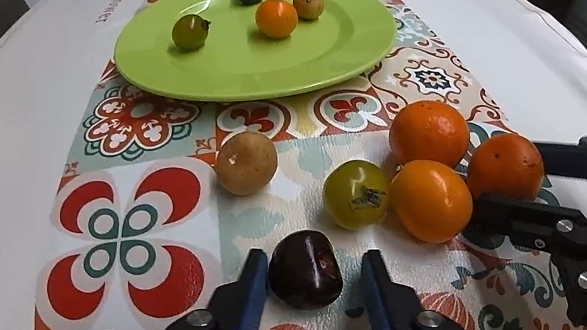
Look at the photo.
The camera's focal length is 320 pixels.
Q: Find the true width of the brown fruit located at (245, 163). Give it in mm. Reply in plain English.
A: The width of the brown fruit located at (245, 163) is 29 mm.
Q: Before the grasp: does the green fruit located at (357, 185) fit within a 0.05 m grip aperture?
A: yes
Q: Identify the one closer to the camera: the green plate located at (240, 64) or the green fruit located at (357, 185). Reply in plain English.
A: Of the green plate located at (240, 64) and the green fruit located at (357, 185), the camera is closer to the green fruit.
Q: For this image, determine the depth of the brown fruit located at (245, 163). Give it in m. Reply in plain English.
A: In this image, the depth of the brown fruit located at (245, 163) is roughly 0.133 m.
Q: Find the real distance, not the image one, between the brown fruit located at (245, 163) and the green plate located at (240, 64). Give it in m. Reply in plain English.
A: The green plate located at (240, 64) lies at a distance from the brown fruit located at (245, 163) of about 0.104 m.
